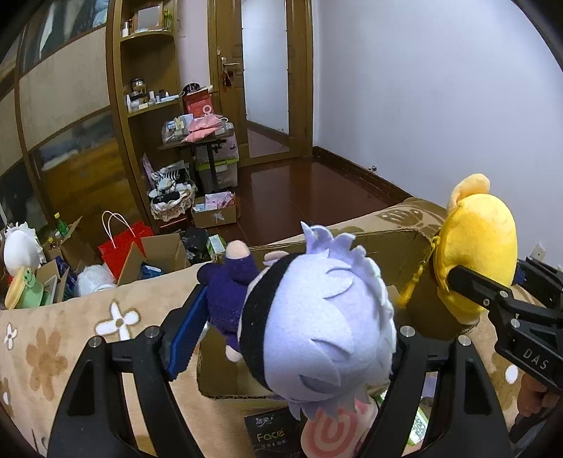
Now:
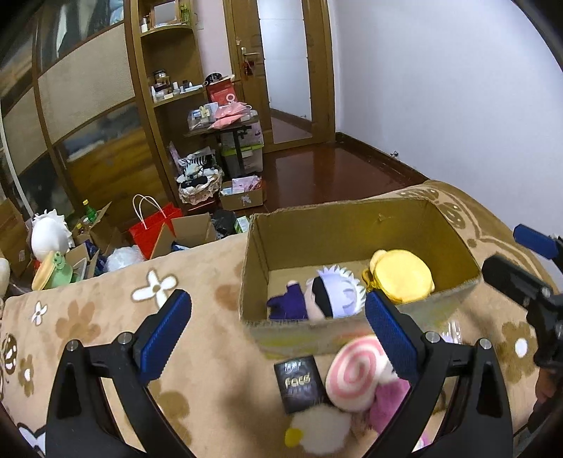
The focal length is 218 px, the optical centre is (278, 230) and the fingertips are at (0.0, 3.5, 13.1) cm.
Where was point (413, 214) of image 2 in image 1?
[399, 246]
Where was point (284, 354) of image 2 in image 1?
[255, 408]
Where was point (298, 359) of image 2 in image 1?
[271, 413]
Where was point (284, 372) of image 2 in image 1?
[255, 425]
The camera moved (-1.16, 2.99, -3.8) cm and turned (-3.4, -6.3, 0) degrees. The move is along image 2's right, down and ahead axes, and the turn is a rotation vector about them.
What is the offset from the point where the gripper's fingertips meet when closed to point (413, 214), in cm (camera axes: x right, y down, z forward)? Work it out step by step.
Same point in image 1: (399, 246)
Lens distortion: too large to triangulate
Estimated depth ≈ 26.3 cm
Right of the camera ≈ 18.9 cm
Down from the camera ≈ -2.2 cm
From the fingertips = (right, down, depth) - fingertips = (18.9, -2.2, 26.3) - (0.0, 3.5, 13.1) = (18.9, -5.7, 13.2) cm
If I closed now, would that point be between the fingertips? no
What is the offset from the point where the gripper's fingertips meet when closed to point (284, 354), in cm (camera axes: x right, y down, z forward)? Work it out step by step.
Same point in image 1: (255, 408)
Lens distortion: too large to triangulate
Estimated depth ≈ 20.9 cm
Right of the camera ≈ 0.6 cm
Down from the camera ≈ 13.5 cm
From the fingertips = (right, down, depth) - fingertips = (0.6, 13.5, 20.9) - (0.0, 3.5, 13.1) = (0.6, 10.0, 7.8) cm
If I closed now, would that point be between the fingertips? no
